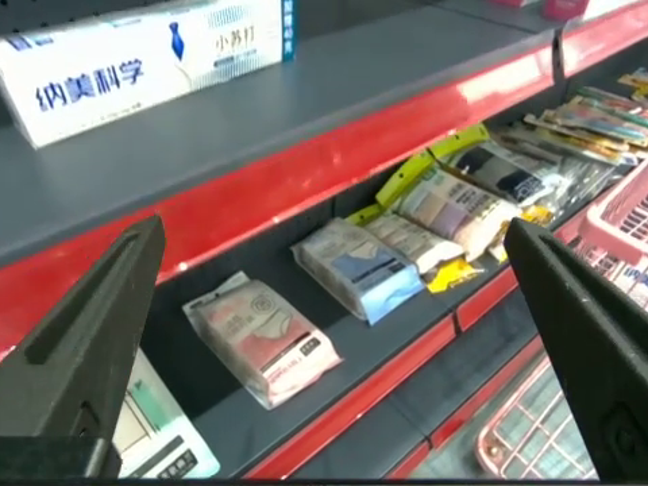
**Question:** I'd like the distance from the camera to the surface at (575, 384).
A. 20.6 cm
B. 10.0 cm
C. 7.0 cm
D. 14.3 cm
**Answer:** B.

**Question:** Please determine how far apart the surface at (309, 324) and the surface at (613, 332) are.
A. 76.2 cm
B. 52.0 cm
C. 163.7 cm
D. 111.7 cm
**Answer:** B.

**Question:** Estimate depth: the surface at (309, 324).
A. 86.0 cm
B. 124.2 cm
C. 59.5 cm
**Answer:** C.

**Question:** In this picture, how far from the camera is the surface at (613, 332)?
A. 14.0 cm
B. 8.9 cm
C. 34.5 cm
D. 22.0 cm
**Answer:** B.

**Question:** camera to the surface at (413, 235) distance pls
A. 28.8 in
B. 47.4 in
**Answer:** A.

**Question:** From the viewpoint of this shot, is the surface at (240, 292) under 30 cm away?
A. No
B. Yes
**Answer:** A.

